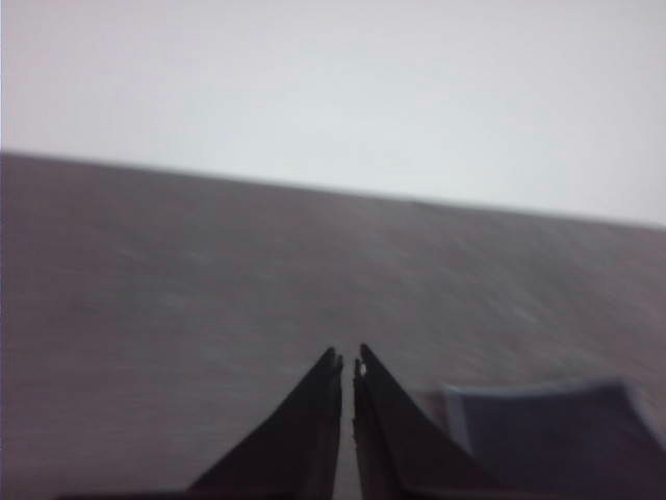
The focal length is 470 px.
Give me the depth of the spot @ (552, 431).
The distance from the camera to the spot @ (552, 431) is 47.1 cm.
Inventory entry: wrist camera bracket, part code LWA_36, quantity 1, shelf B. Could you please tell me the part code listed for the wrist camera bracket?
The part code listed is LWA_36.
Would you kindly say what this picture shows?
It is a blurry view of a black gripper over a greyish-brown surface, with a dark, flat-looking item at the lower right.
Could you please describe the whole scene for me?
A dull greyish-brown surface fills most of the view, with a plain, pale area above it. Two dark gripper fingers reach in from the bottom, and a dark blue-grey item lies to their right. The picture is dim and out of focus.
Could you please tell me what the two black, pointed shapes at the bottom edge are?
Gripper fingers
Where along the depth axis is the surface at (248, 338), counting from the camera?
Looking through the camera, the surface at (248, 338) is about 47.2 cm away.
